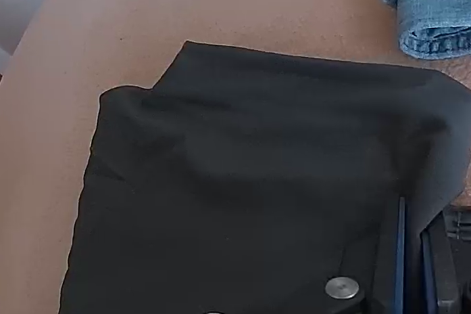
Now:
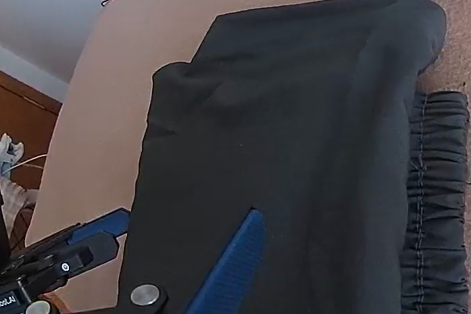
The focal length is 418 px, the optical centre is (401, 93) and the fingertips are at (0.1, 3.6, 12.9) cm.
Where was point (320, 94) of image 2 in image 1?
[324, 184]
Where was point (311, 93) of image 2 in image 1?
[311, 180]
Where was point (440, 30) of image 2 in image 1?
[469, 129]
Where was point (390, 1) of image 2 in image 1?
[416, 81]
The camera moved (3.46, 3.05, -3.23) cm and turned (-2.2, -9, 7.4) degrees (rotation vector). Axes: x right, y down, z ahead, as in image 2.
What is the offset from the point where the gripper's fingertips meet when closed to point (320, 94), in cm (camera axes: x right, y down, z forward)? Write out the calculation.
In image 1: (324, 184)
Lens distortion: small
With the camera's turn undone = (324, 184) rotated by (2.2, 9, -7.4) degrees = (402, 171)
Parallax in x = 402 - 320 = 82 px
Pixels from centre = 402 - 401 = 1 px
Depth = (focal length × move right - pixels from centre × move ahead) / parallax = (418 × 3.46 - 1 × (-3.23)) / 82 = (1446.28 - (-3.23)) / 82 = 1449.51 / 82 = 17.7 cm
Right of the camera = (x - centre x) × depth / focal length = (320 - 401) × 17.7 / 418 = -3.4 cm
Down from the camera = (y - centre y) × depth / focal length = (94 - 93) × 17.7 / 418 = 0.0 cm
From the fingertips = (right, down, depth) - fingertips = (-3.4, 0.0, 17.7) - (0.1, 3.6, 12.9) = (-3.5, -3.6, 4.8) cm
Would closing now pinch that exact spot? no
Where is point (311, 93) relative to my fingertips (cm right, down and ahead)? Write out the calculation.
In image 1: (311, 180)
Lens distortion: small
With the camera's turn undone = (311, 180) rotated by (2.2, 9, -7.4) degrees = (389, 168)
Parallax in x = 389 - 311 = 78 px
Pixels from centre = 389 - 401 = -12 px
Depth = (focal length × move right - pixels from centre × move ahead) / parallax = (418 × 3.46 - (-12) × (-3.23)) / 78 = (1446.28 - 38.76) / 78 = 1407.52 / 78 = 18.0 cm
Right of the camera = (x - centre x) × depth / focal length = (311 - 401) × 18.0 / 418 = -3.9 cm
Down from the camera = (y - centre y) × depth / focal length = (93 - 93) × 18.0 / 418 = 0.0 cm
From the fingertips = (right, down, depth) - fingertips = (-3.9, 0.0, 18.0) - (0.1, 3.6, 12.9) = (-4.0, -3.6, 5.1) cm
Would closing now pinch that exact spot? no
